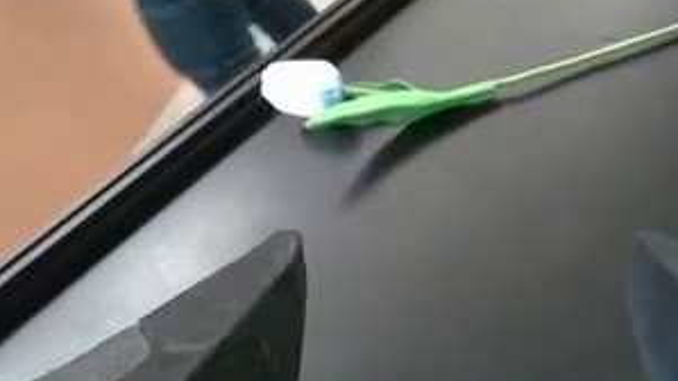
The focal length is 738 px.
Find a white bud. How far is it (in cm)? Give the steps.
Position in the image: (302, 84)
Edges: (261, 89), (343, 89)
Apparent span = 343 − 261 = 82 px
True span ≈ 4.9 cm
Depth = focal length × true span / apparent span = 738 × 4.9 / 82 = 44.1 cm
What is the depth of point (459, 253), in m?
0.350
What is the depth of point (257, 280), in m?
0.086
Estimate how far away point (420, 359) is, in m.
0.313
